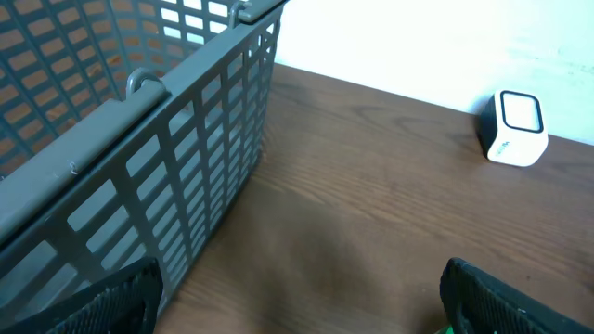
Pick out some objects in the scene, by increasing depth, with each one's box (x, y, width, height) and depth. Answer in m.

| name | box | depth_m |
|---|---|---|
| gray plastic basket | [0, 0, 284, 328] | 0.126 |
| white cube device | [478, 90, 70, 77] | 0.503 |

